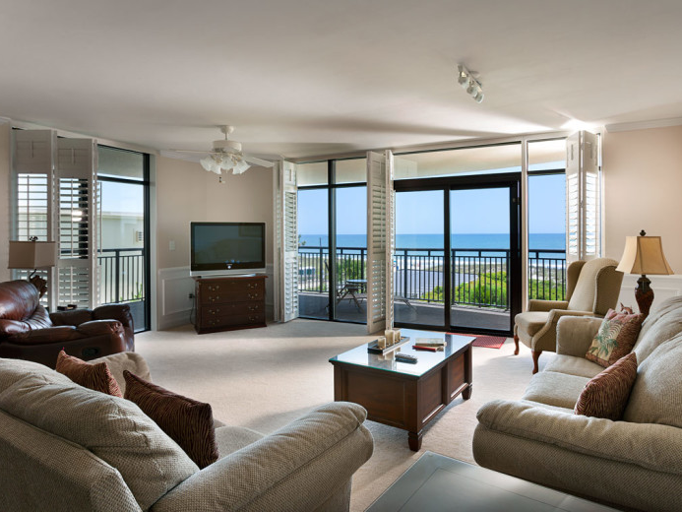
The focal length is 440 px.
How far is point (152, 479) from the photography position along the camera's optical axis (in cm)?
100

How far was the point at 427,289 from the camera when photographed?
6392 millimetres

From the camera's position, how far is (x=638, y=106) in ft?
12.7

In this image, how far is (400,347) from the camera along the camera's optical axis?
314 cm

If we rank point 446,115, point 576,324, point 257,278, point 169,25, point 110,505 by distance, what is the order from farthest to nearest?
point 257,278, point 446,115, point 576,324, point 169,25, point 110,505

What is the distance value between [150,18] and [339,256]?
4475mm

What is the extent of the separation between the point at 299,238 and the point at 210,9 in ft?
14.9

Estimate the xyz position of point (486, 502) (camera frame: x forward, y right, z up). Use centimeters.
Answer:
(120, 41, -69)

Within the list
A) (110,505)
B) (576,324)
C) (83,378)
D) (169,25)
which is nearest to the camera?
(110,505)

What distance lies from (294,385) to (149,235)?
3425 millimetres

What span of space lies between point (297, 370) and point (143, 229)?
126 inches

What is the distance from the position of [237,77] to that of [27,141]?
267cm

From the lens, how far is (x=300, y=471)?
1.22 m

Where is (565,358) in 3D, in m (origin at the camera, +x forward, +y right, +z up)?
(2.77, 1.45, -0.66)

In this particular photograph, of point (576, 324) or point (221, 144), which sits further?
point (221, 144)

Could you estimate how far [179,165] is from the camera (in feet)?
20.0

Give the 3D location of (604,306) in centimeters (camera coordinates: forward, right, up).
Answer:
(348, 215, -41)

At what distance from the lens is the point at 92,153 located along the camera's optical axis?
4.73m

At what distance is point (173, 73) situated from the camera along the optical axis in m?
3.15

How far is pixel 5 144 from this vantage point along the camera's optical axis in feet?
14.4

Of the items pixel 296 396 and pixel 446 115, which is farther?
pixel 446 115

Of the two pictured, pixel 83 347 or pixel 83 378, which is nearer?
pixel 83 378

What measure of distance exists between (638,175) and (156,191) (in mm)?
5670
